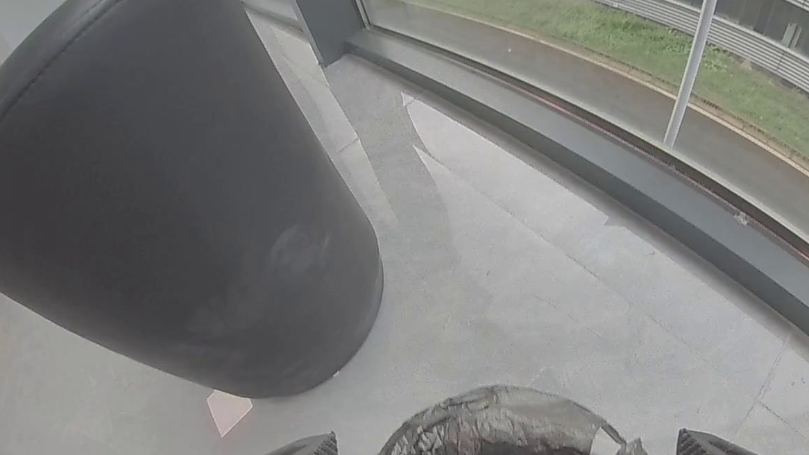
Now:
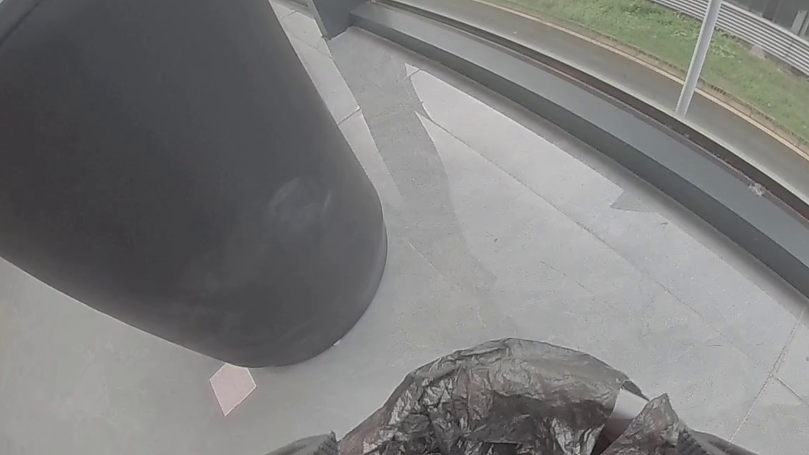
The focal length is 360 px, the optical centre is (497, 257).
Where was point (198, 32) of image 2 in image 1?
[199, 93]
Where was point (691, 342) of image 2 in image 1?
[678, 370]
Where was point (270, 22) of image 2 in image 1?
[269, 75]
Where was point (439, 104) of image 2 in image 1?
[434, 134]
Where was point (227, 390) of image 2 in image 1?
[223, 410]
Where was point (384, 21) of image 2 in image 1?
[379, 50]
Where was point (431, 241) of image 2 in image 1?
[426, 274]
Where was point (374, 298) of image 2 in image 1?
[371, 330]
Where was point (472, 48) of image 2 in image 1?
[465, 79]
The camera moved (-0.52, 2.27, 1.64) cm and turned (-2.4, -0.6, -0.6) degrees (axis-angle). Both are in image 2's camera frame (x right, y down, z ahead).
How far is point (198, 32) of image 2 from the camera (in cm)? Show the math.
Same point in image 1: (199, 93)
Lens distortion: too large to triangulate
Estimated depth ~ 15.2 cm
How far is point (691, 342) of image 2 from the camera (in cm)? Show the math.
Same point in image 1: (678, 370)
Lens distortion: too large to triangulate
Estimated depth ~ 38.6 cm
